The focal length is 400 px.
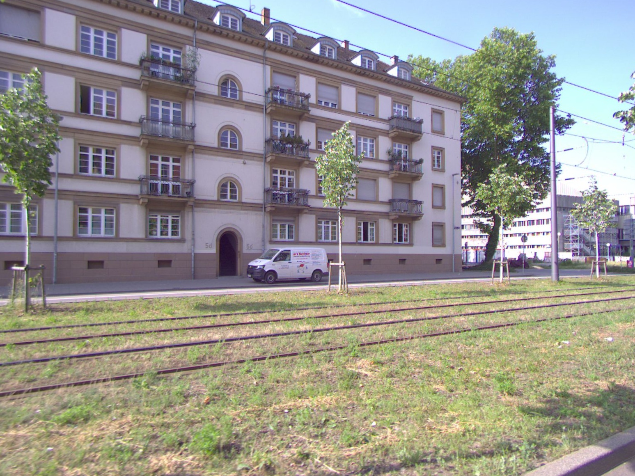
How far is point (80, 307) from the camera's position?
10.4 m

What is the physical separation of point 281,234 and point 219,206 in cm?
495

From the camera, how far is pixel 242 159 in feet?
84.9

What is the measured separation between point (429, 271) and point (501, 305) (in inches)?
802

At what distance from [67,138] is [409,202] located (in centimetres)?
2461

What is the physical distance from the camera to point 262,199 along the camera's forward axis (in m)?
26.6

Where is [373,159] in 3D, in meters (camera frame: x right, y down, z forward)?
(4.33, -5.87, 31.98)

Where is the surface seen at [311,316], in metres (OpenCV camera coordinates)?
(-0.13, 1.76, 9.32)

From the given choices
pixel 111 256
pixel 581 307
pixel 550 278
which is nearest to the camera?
pixel 581 307

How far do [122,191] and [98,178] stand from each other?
1361mm

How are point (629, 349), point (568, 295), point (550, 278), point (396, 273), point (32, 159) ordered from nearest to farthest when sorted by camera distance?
point (629, 349), point (32, 159), point (568, 295), point (550, 278), point (396, 273)

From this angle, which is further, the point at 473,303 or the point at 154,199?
the point at 154,199

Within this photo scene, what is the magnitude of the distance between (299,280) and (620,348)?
56.5 ft

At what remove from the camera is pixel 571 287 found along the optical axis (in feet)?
60.7

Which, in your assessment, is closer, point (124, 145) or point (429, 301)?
point (429, 301)

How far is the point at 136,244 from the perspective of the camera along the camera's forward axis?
2227 centimetres

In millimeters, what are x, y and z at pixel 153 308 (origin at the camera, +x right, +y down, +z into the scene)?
(-4470, 1835, 10740)

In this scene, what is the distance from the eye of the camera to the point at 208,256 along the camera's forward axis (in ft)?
80.4

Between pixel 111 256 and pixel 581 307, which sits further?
pixel 111 256

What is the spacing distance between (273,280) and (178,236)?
654cm

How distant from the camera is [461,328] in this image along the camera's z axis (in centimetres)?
820

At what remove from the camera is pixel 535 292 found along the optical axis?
16104mm

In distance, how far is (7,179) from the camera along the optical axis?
9.84 m
